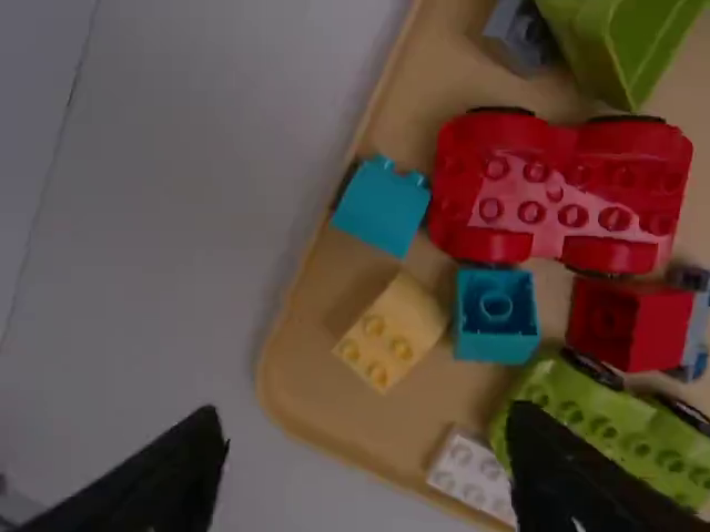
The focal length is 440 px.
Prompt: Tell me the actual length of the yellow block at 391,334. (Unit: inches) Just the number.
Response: 1.9

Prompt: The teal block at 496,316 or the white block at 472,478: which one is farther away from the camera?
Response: white block

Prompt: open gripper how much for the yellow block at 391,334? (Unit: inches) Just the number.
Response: 1.3

